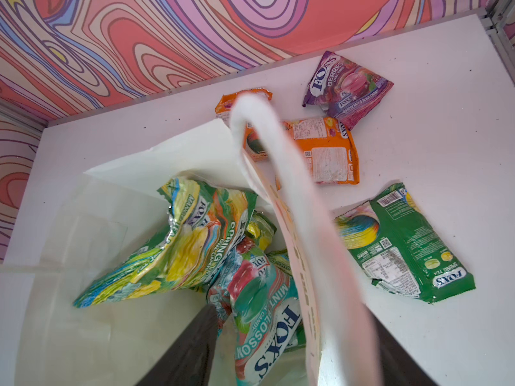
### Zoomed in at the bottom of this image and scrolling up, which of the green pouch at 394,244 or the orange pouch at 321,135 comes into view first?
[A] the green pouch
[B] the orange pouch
A

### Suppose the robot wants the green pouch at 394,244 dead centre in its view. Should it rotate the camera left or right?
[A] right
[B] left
A

